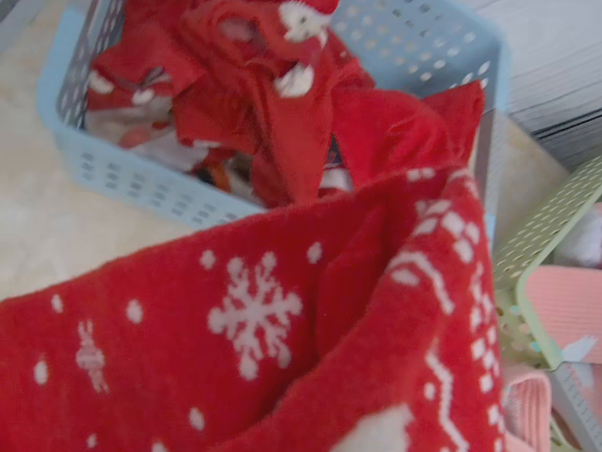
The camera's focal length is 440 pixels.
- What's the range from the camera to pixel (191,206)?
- 26.3 cm
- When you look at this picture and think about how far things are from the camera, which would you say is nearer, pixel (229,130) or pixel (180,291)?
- pixel (180,291)
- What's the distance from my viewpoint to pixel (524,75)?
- 49.7 cm
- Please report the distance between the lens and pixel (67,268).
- 25.9 cm
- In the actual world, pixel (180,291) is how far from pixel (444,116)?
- 31.1 cm
